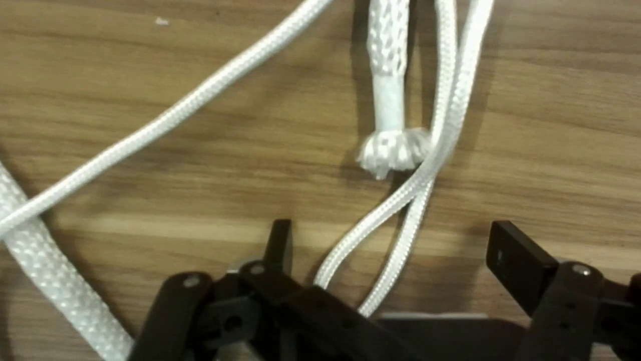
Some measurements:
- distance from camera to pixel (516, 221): 166 mm.
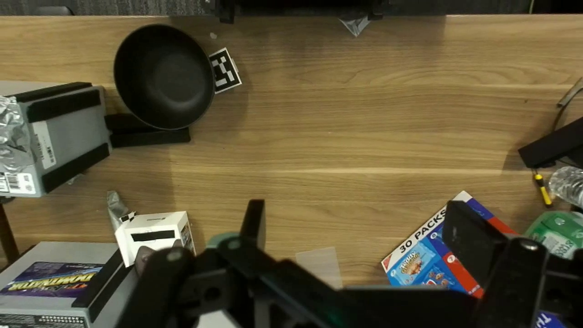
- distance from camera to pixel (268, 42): 602 mm.
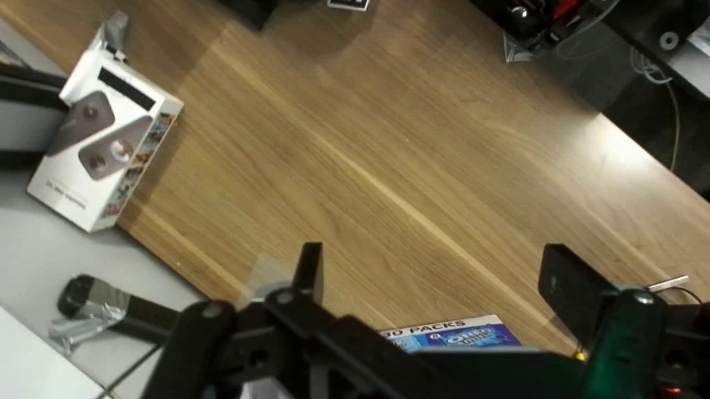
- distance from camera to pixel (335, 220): 645 mm.
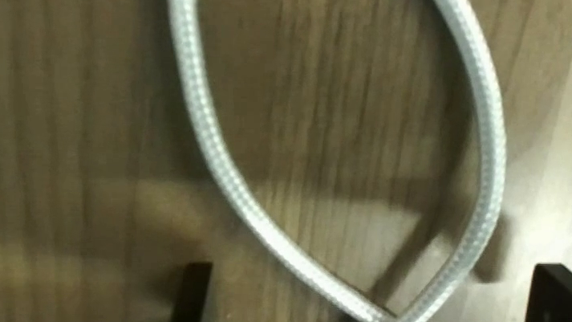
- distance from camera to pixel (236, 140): 151 mm.
